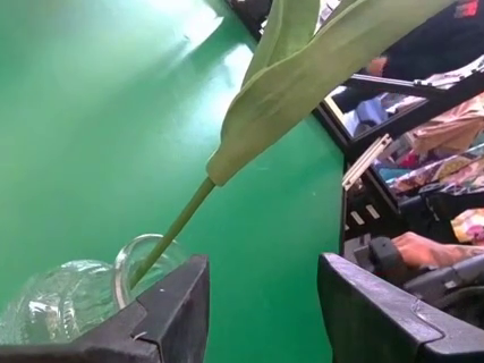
### How does the arm need to move the fingertips, in the gripper frame, to reach the green leaf @ (288, 86)?
Right by 0.6 centimetres; up by 5.2 centimetres; forward by 1.2 centimetres

